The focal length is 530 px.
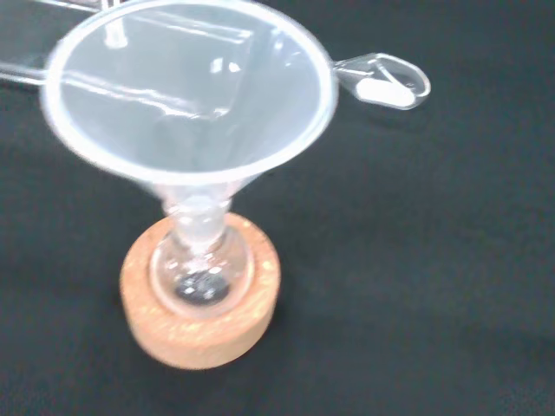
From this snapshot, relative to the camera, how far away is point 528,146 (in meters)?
0.392

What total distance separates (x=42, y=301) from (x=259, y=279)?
0.388 ft

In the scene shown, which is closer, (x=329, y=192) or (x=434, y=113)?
(x=329, y=192)

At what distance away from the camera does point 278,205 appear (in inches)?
13.23

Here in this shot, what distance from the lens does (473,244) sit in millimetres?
334

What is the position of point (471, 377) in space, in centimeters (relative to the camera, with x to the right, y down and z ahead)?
(10.1, 8.9, 28.3)

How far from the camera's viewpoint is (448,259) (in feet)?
1.067

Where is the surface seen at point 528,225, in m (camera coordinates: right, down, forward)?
(0.161, 0.011, 0.347)

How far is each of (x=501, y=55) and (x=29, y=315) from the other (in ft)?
1.337

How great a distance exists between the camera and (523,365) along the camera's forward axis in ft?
0.952

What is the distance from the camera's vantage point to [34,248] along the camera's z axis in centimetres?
30.0

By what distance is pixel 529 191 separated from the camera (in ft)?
1.198

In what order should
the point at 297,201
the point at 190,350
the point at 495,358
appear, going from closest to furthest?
the point at 190,350
the point at 495,358
the point at 297,201

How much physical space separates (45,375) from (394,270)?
19.6cm

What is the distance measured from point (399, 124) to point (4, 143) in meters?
0.269

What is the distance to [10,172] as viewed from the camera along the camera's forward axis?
32.9 centimetres

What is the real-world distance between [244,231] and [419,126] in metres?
0.181

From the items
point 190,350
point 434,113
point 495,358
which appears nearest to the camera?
point 190,350

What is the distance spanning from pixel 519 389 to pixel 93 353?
221 millimetres

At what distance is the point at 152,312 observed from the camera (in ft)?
0.803

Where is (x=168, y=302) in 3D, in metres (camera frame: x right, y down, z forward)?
(-0.052, 0.043, 0.246)

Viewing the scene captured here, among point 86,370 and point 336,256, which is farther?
point 336,256
